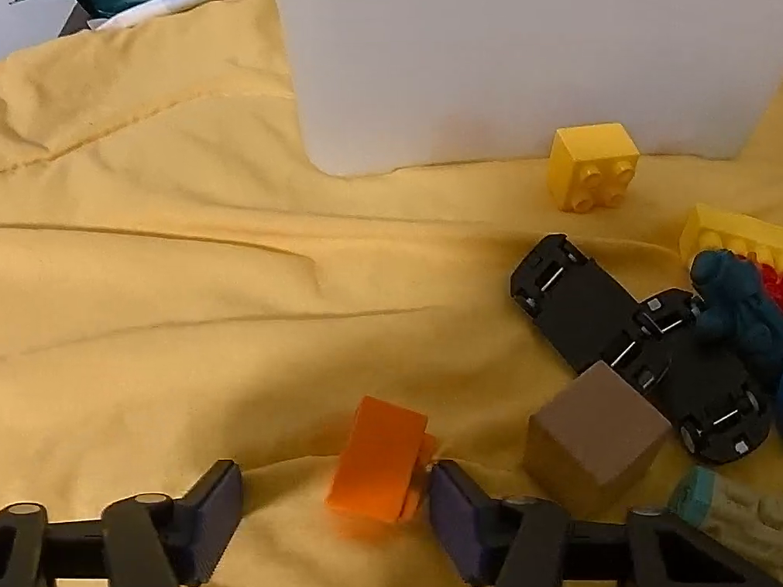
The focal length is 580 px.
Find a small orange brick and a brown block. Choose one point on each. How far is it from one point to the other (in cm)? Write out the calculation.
Small orange brick: at (377, 461), depth ≈ 15.0 cm
Brown block: at (595, 439), depth ≈ 13.8 cm
Difference across the image ≈ 5.7 cm
Depth difference = 15.0 - 13.8 = 1.2 cm
Straight-line distance = sqrt(difference across the image^2 + depth difference^2) = sqrt(5.7^2 + 1.2^2) = 5.8 cm
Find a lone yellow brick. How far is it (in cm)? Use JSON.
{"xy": [595, 164], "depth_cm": 20.5}
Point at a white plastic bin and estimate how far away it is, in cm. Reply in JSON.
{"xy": [529, 1], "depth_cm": 16.9}
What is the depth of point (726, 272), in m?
0.155
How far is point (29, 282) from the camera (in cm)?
21.2
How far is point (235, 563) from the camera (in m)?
0.153
